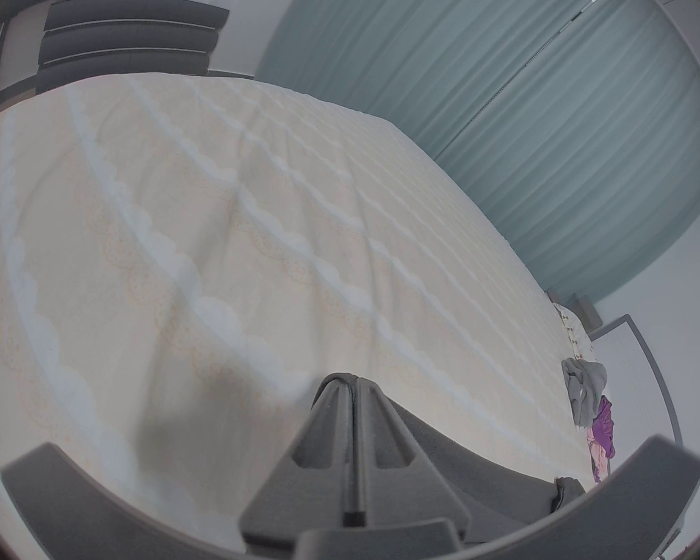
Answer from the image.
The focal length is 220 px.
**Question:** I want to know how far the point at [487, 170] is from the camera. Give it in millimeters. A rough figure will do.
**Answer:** about 1128 mm

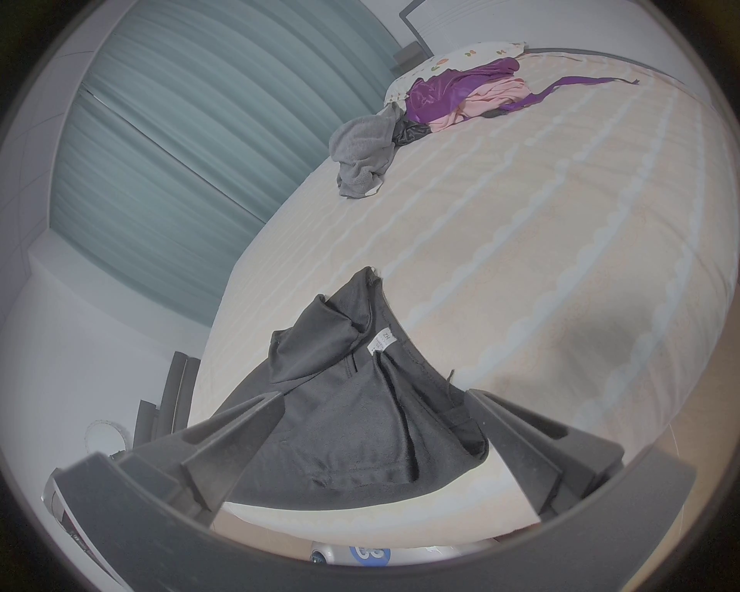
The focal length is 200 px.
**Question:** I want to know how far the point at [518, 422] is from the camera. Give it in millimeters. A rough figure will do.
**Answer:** about 51 mm

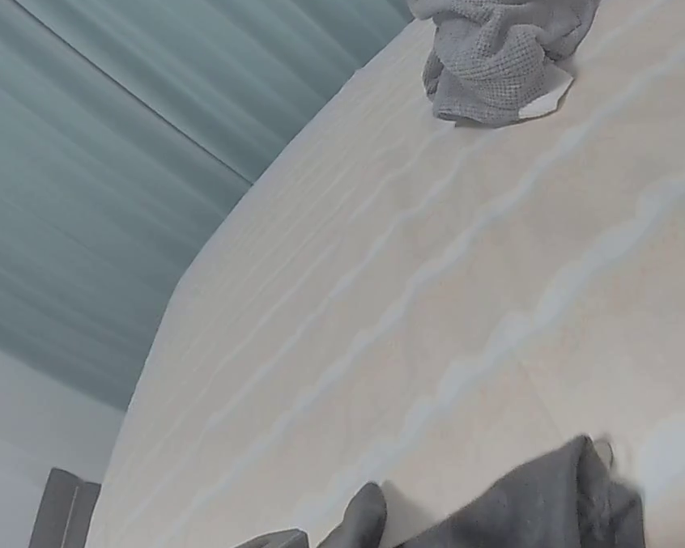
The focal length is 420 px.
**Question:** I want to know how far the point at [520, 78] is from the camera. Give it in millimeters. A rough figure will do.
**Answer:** about 226 mm

